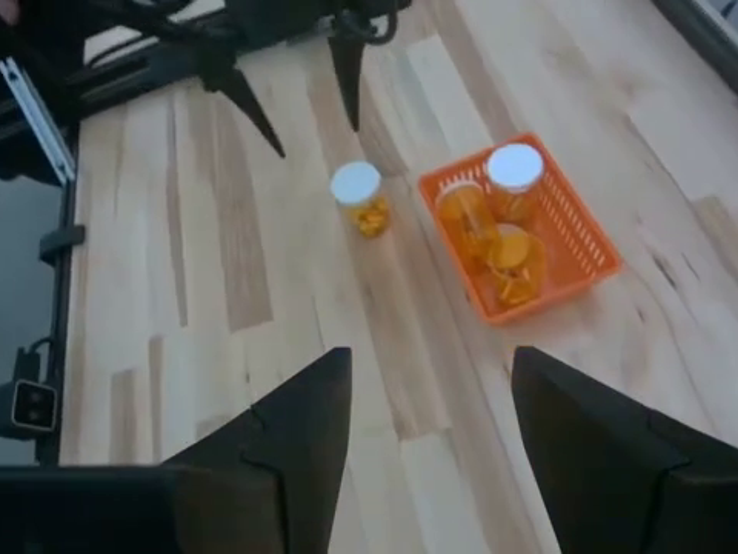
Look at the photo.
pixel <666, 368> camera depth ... 37.2 centimetres
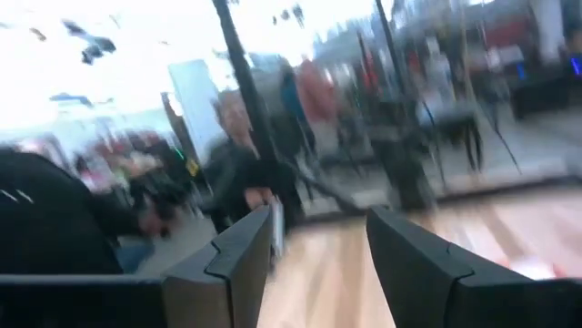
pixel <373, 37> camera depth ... 291.0 centimetres
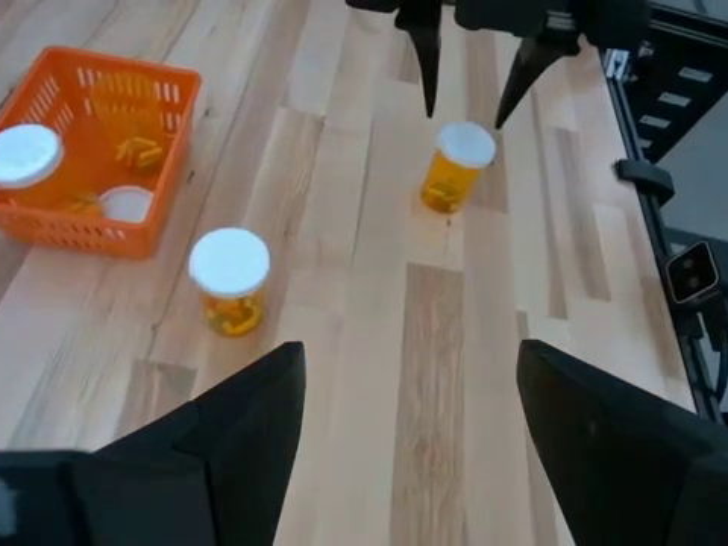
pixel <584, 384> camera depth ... 7.9 centimetres
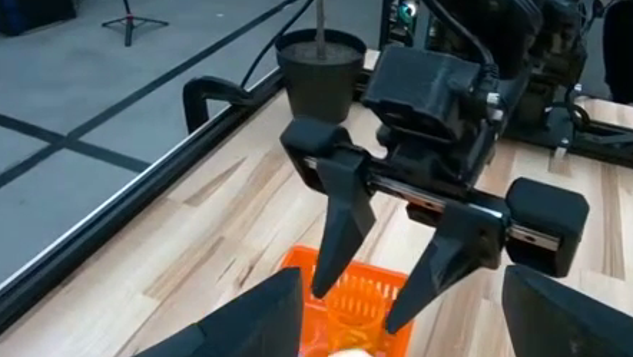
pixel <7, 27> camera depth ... 297.7 centimetres
